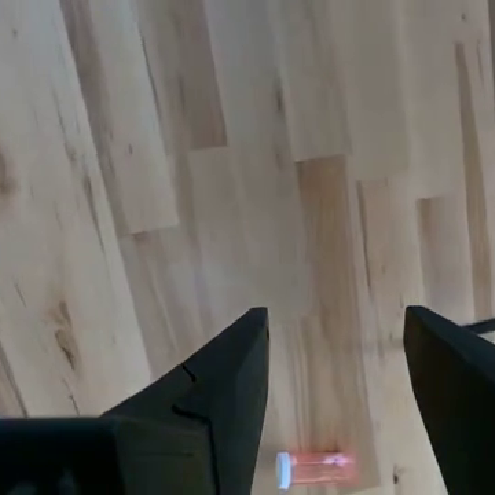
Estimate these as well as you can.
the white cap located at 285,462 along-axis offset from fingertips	18.5 cm.
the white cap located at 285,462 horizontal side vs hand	Left.
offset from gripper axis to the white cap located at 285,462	2.5 cm to the left, then 23.9 cm down.
